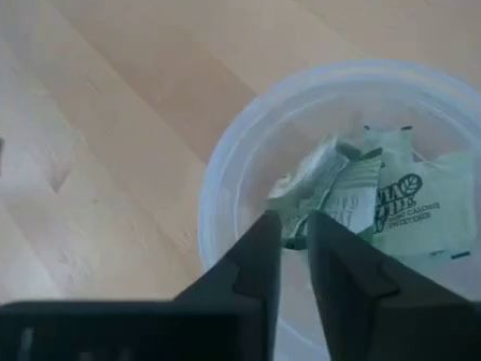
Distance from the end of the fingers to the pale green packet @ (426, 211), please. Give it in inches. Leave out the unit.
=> 1.9
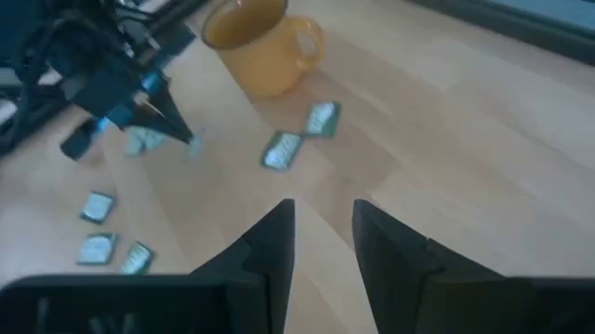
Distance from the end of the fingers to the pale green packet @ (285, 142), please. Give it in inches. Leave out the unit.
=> 9.9
